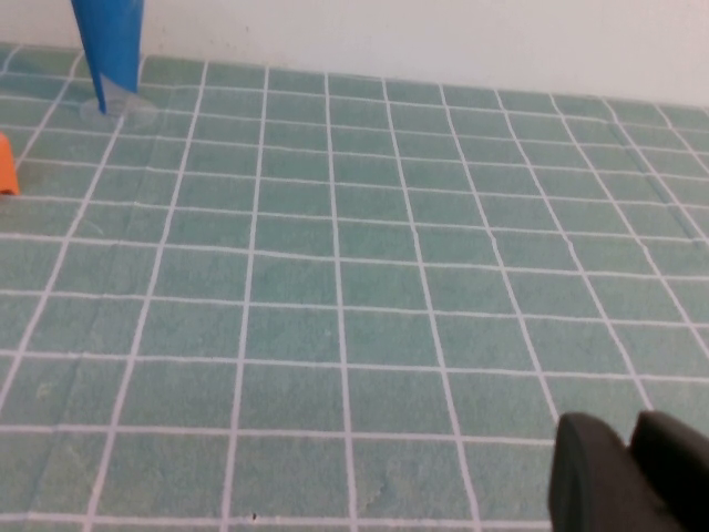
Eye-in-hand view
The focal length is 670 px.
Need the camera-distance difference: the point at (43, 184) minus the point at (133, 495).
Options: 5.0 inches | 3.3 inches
5.0 inches
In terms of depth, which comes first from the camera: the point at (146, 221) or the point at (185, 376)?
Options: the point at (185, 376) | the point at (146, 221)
the point at (185, 376)
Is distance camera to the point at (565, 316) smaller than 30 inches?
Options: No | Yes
Yes
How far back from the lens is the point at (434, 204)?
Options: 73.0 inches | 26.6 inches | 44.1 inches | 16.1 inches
16.1 inches
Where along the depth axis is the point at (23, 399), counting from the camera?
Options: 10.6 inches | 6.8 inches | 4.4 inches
10.6 inches
